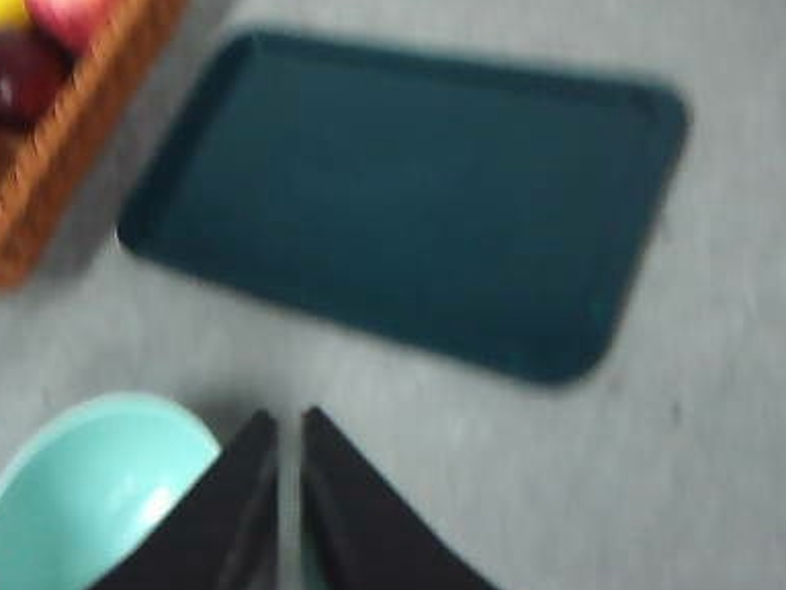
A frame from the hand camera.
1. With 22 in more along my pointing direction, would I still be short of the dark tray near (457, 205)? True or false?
False
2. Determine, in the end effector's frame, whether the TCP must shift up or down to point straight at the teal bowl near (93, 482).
down
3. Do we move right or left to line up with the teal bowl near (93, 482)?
left
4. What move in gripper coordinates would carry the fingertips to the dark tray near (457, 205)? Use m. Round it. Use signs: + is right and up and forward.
0.08, -0.08, 0.31
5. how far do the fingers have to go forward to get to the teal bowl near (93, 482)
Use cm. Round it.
25
